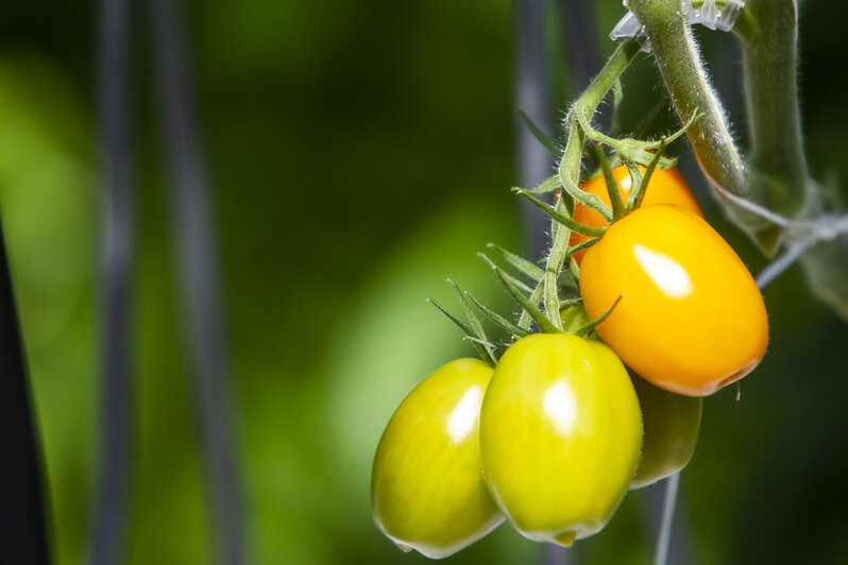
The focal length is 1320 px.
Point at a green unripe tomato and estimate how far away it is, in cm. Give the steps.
Position in the image: (559, 435)
Edge pixels: (557, 542), (561, 334)
Apparent size = √((561 − 557)² + (542 − 334)²) = 208 px
Actual size ≈ 4.0 cm
Depth = focal length × actual size / apparent size = 1320 × 4.0 / 208 = 25.4 cm
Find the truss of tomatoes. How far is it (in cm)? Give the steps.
Position in the image: (575, 379)
Edge pixels: (403, 548), (718, 236)
Apparent size = √((718 − 403)² + (548 − 236)²) = 443 px
Actual size ≈ 8.8 cm
Depth = focal length × actual size / apparent size = 1320 × 8.8 / 443 = 26.2 cm
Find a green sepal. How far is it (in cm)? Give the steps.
Position in the image: (563, 218)
Edge pixels: (518, 192), (599, 236)
Apparent size = √((599 − 518)² + (236 − 192)²) = 92 px
Actual size ≈ 1.8 cm
Depth = focal length × actual size / apparent size = 1320 × 1.8 / 92 = 25.8 cm
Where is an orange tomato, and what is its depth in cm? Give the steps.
Position in the image: (676, 302)
Edge pixels: (610, 227), (742, 376)
Apparent size = √((742 − 610)² + (376 − 227)²) = 199 px
Actual size ≈ 3.9 cm
Depth = focal length × actual size / apparent size = 1320 × 3.9 / 199 = 25.9 cm
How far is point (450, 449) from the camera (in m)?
0.278
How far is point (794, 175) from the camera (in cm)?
32.5
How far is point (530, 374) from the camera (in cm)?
25.3
